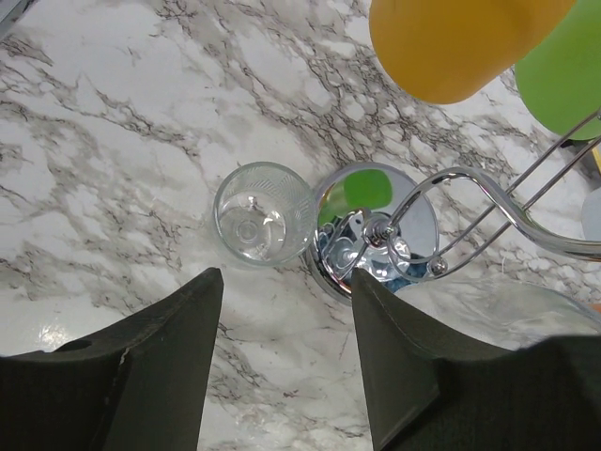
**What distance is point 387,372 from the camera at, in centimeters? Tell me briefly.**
9.0 cm from the camera.

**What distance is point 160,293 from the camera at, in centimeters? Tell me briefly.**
31.4 cm from the camera.

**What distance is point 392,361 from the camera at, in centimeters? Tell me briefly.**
8.5 cm from the camera.

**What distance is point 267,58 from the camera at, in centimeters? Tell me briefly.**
37.2 cm from the camera.

